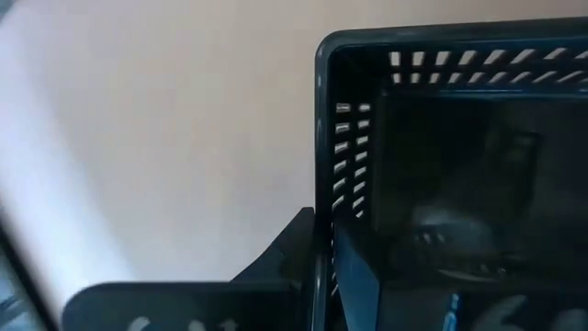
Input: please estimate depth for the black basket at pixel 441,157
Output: ~13.6cm
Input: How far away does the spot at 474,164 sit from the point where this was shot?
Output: ~13.3cm
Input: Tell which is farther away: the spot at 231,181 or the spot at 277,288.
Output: The spot at 231,181
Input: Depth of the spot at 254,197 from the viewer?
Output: ~19.9cm
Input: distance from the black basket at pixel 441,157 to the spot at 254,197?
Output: ~11.6cm
